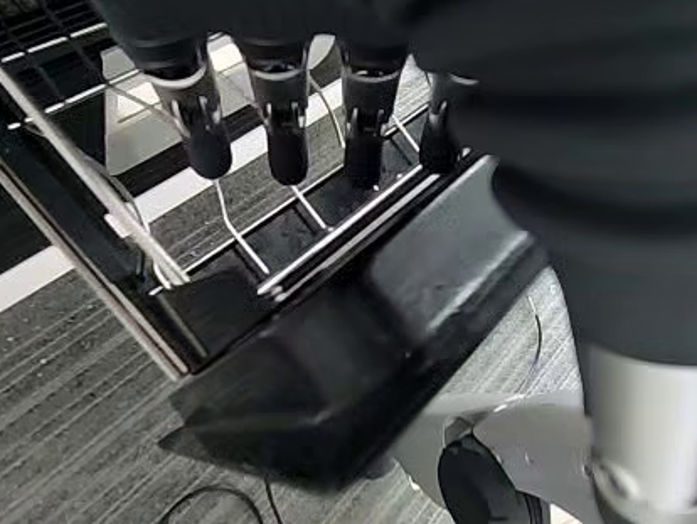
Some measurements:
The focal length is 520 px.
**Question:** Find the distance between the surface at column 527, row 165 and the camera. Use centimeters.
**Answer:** Somewhere near 6.5 cm.

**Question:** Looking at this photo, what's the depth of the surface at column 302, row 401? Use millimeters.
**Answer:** The camera is 138 mm from the surface at column 302, row 401.

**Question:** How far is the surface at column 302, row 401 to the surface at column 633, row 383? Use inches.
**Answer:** That's roughly 3.1 in.

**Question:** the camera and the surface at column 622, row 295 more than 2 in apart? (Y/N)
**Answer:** Y

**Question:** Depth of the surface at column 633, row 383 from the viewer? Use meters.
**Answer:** The camera is 0.097 m from the surface at column 633, row 383.

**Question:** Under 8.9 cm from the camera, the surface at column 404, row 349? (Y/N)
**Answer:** N

